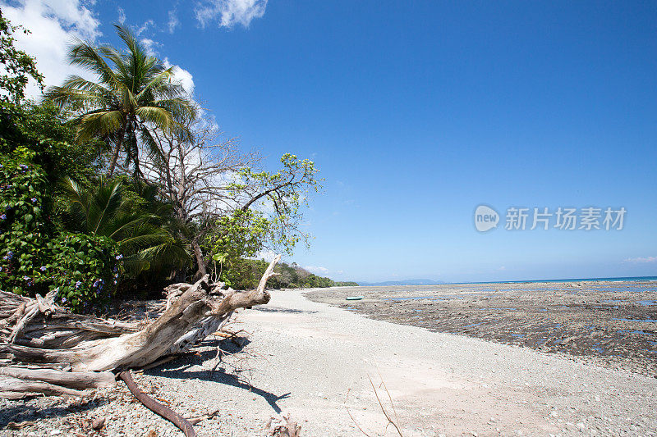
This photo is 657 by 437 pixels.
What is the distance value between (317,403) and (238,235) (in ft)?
30.1

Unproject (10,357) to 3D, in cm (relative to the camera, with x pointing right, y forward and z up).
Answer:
(-364, 356, -160)

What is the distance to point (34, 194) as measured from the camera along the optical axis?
5.22m

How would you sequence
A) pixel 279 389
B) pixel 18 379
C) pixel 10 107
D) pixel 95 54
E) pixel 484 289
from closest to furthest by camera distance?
pixel 18 379 → pixel 279 389 → pixel 10 107 → pixel 95 54 → pixel 484 289

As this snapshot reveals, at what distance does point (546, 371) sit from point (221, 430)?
6354 mm

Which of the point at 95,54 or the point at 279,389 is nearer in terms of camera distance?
the point at 279,389

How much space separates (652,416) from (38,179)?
402 inches

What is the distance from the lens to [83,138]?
1202 centimetres

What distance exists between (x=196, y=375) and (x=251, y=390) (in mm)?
862

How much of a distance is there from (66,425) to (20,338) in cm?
163

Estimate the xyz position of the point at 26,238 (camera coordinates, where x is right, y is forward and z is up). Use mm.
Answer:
(-4901, 5059, -320)

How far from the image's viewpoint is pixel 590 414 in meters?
4.36

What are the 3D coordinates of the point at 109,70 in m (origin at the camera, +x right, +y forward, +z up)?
(-9.17, 13.05, 6.23)

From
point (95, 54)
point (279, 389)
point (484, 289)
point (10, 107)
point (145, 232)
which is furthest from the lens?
point (484, 289)

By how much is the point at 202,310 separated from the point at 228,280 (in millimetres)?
8093

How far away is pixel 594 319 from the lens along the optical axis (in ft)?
43.8

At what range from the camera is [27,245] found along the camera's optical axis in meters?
5.07

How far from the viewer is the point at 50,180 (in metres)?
7.57

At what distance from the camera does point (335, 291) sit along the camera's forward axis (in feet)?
190

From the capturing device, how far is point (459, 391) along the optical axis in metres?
5.00

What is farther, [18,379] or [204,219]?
[204,219]

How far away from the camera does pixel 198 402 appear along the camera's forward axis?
3.65 metres

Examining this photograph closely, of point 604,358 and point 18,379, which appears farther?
point 604,358
